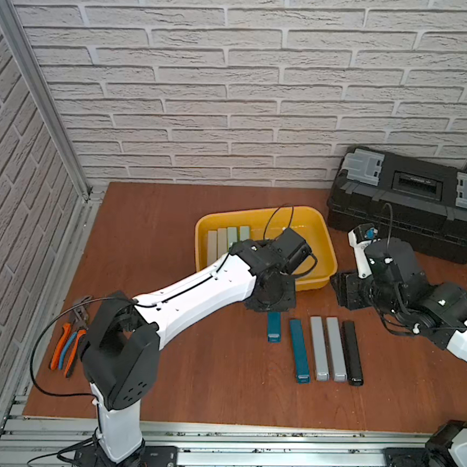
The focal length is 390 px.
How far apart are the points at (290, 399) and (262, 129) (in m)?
0.704
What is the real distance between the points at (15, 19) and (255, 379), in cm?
95.3
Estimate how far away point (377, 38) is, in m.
0.905
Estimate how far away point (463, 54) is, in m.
0.935
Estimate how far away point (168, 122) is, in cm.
108.8
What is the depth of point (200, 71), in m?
0.970
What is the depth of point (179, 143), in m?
1.143
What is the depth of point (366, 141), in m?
1.131
